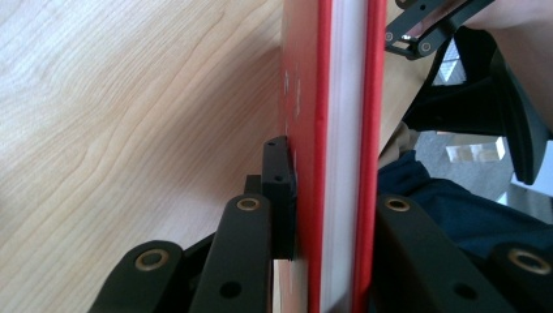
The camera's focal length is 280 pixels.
Operator: How far away does the spot at <47, 206> sit from the point where this was shot? Give it in inches. A rough figure will do.
Robot: The depth is 8 in.
Operator: Compared to the spot at <21, 125>, how much farther from the lens is the spot at <247, 13>? Give it in inches. A rough figure will do.
Robot: The gap is 3 in.
Operator: What distance is the spot at <134, 21> from the camera at? Give it in inches. A rough figure will do.
Robot: It's about 8 in away.
Operator: What distance is the spot at <412, 214> from the camera at? Give it in inches. A rough figure will do.
Robot: Somewhere near 3 in.
